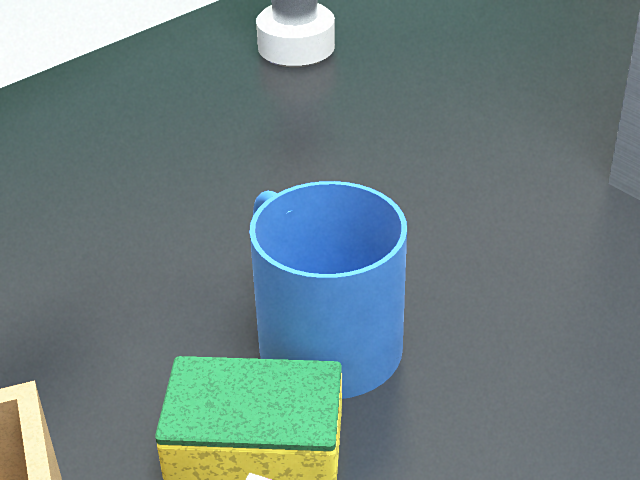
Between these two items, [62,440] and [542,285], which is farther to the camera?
[542,285]

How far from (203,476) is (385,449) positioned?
0.333 ft

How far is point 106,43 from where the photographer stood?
2400mm

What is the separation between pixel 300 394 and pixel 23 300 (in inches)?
8.84

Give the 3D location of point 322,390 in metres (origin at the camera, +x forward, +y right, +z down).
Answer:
(0.564, 0.001, 0.082)

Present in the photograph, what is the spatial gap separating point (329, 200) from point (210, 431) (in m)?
0.160

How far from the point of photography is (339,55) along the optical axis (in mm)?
933

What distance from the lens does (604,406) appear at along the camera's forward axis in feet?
1.964

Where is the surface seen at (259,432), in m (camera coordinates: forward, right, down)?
(0.541, -0.031, 0.100)

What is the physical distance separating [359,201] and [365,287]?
0.250ft

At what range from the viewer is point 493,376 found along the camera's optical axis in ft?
2.032

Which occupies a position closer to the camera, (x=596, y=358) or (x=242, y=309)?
(x=596, y=358)

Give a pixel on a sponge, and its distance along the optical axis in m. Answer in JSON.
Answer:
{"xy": [250, 419], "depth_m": 0.549}

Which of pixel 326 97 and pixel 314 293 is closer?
pixel 314 293

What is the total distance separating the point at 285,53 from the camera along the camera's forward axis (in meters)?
0.906

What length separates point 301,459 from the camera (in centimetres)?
54.2

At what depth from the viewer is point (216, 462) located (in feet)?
1.800

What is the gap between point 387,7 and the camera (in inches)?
39.61
